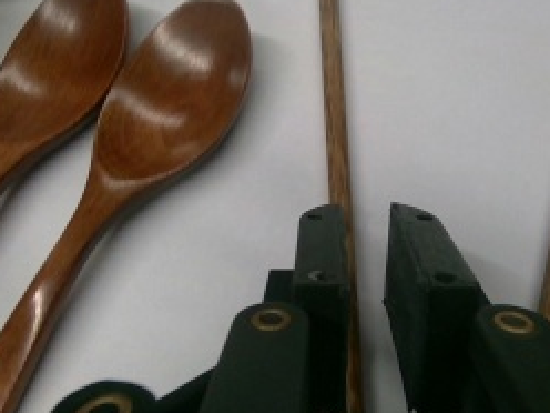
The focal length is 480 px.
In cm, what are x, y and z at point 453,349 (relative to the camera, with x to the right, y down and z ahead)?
(2.7, 2.1, 7.0)

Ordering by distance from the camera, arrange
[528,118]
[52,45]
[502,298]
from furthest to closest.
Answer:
1. [52,45]
2. [528,118]
3. [502,298]

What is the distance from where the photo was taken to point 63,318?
0.134m

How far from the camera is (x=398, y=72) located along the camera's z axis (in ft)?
0.505

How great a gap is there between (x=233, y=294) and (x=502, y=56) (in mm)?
113

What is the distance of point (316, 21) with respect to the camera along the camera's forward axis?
16.8cm

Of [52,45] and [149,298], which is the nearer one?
[149,298]

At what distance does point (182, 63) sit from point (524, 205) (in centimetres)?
10.9

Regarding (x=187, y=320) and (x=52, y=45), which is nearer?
(x=187, y=320)

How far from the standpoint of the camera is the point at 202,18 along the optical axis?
0.153 meters

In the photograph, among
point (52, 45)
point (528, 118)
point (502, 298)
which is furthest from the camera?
point (52, 45)

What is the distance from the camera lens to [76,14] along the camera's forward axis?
16.7cm

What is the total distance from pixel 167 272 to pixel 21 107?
72 millimetres

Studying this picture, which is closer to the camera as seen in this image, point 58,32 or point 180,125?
point 180,125

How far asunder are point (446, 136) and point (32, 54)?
13.5 centimetres

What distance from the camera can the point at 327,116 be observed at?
0.148 meters

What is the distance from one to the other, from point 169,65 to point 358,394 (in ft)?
0.358

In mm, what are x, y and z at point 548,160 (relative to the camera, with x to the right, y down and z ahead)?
(79, -13, 132)

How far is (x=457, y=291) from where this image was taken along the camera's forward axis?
0.068 metres

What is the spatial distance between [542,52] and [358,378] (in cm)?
11.9

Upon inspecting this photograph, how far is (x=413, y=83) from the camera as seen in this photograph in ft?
0.495

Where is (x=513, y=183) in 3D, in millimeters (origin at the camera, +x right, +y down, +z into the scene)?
(68, -7, 131)

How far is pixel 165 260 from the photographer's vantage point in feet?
0.450
